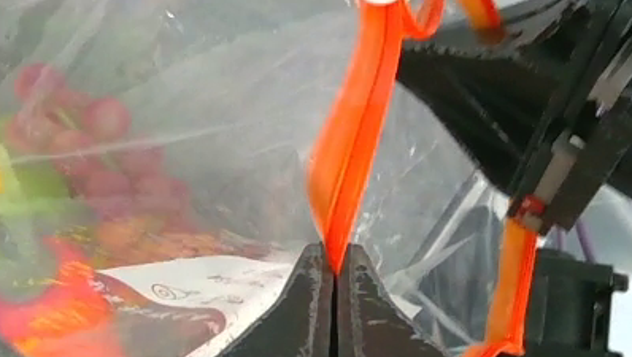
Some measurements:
Between the point at (480, 281) and the point at (626, 121), the one closer to the camera is the point at (626, 121).
In terms of distance to the camera, between the point at (415, 154) and the point at (578, 307) the larger belongs to the point at (415, 154).
The real-world distance between the point at (389, 165) and the point at (626, 121) is approximately 34.5 centimeters.
From the look of it, the point at (427, 275) is 51.7 centimeters from the camera.
The point at (389, 165) sits 52.0 centimeters from the camera.
